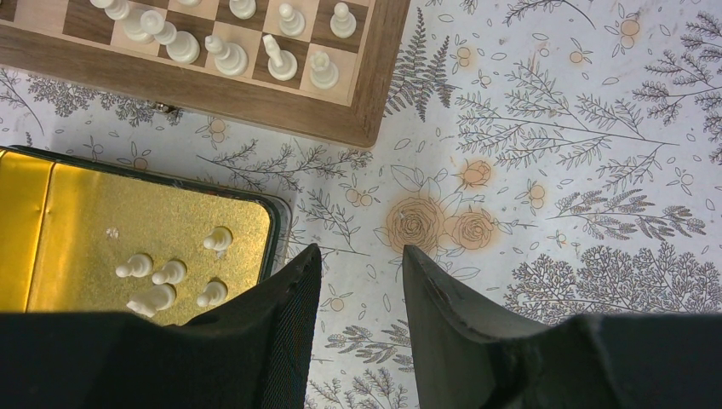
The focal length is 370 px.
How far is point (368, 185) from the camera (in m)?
0.257
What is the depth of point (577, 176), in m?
0.257
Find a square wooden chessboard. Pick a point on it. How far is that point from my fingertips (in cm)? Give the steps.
Where the fingertips would meet: at (362, 254), depth ≈ 14.9 cm
Square wooden chessboard: at (64, 42), depth ≈ 23.0 cm
Forward = object depth − fingertip depth = 23.0 − 14.9 = 8.1 cm
Right of the fingertips ≈ -18.9 cm
Down from the fingertips ≈ -12.3 cm
Straight-line distance = √(forward² + right² + down²) = √(8.1² + (-18.9)² + (-12.3)²) = 24.0 cm
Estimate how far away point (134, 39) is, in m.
0.229
